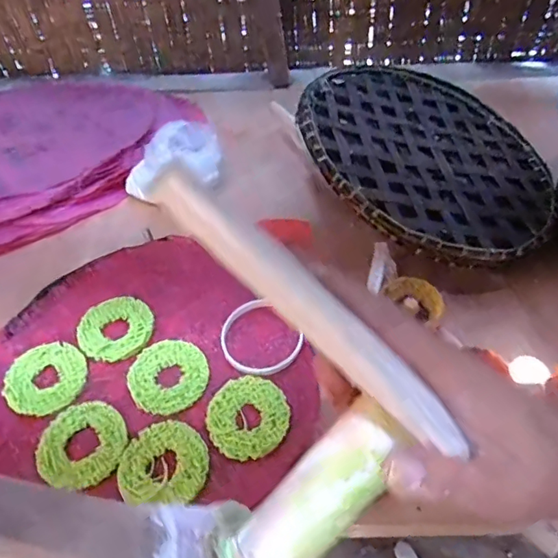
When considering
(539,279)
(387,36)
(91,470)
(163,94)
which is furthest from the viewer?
(387,36)

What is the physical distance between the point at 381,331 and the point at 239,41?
97.0cm

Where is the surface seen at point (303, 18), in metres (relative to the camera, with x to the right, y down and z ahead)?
(0.049, -0.525, 0.988)

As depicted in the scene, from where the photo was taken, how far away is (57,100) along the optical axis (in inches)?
33.07

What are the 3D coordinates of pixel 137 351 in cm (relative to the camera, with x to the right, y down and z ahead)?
(-14.9, 7.6, 51.5)

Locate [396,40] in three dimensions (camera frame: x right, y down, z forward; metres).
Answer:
(0.242, -0.490, 1.006)

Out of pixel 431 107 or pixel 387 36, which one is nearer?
pixel 431 107

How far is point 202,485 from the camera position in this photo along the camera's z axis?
1.404 ft

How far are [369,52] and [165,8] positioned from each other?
42.2cm

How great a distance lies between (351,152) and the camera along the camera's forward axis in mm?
571

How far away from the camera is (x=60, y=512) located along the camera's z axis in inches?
6.75

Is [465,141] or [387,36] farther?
[387,36]

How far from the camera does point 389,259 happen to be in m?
0.582

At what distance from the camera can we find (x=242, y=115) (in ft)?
2.784

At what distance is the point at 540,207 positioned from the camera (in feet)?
1.942

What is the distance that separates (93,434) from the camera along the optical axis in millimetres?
461

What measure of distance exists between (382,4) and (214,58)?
1.164ft

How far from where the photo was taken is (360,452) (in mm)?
209

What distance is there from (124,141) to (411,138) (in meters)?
0.443

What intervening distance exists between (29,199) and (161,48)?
0.505 metres

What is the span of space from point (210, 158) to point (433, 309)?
0.378 meters

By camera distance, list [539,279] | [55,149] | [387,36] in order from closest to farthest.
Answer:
[539,279] → [55,149] → [387,36]

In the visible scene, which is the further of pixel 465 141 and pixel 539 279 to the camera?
pixel 465 141
